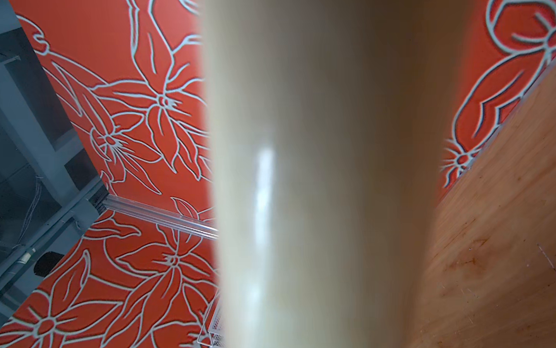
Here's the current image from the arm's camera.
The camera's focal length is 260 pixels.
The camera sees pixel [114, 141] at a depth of 79.5cm.
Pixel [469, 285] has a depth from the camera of 40.9cm.
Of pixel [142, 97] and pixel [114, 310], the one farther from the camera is pixel [114, 310].
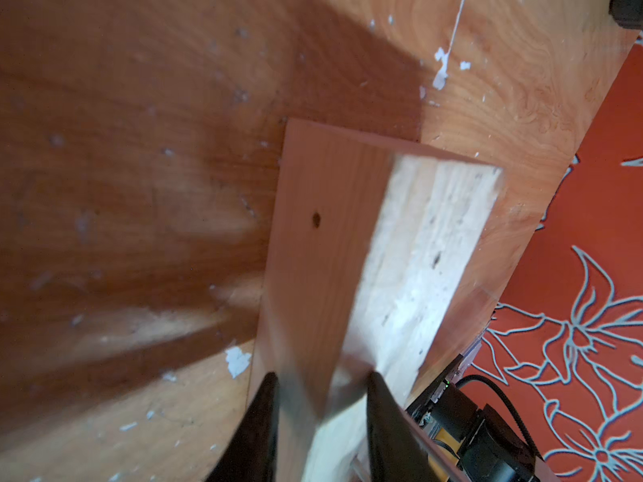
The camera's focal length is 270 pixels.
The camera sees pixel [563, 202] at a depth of 57.4cm.
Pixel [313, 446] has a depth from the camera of 8.9cm.
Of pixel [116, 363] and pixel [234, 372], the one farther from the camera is pixel [234, 372].
